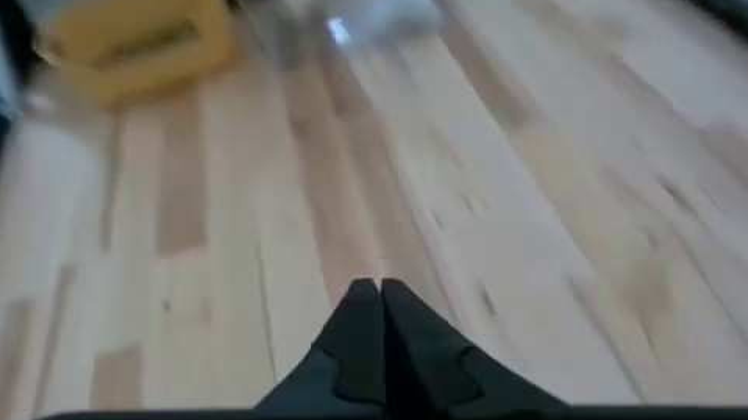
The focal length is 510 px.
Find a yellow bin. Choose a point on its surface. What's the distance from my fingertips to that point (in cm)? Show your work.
Where the fingertips would meet: at (378, 305), depth: about 10.9 cm
Yellow bin: at (136, 32), depth: about 64.2 cm
Forward = object depth - fingertip depth = 64.2 - 10.9 = 53.3 cm
Right of the fingertips: about -25.5 cm
Down from the fingertips: about -25.5 cm
Straight-line distance = sqrt(forward^2 + right^2 + down^2) = sqrt(53.3^2 + (-25.5)^2 + (-25.5)^2) = 64.4 cm
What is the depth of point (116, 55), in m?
0.65
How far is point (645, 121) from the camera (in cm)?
39.6
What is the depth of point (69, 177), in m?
0.49
